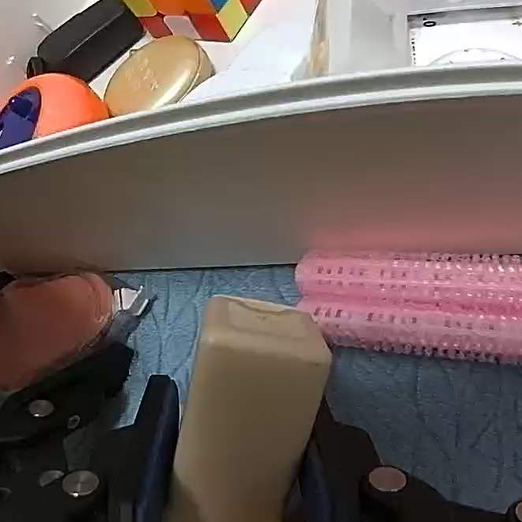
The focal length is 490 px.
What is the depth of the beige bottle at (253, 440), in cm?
9.7
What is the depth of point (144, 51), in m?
0.207
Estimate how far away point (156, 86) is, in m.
0.195
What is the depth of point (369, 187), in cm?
9.6
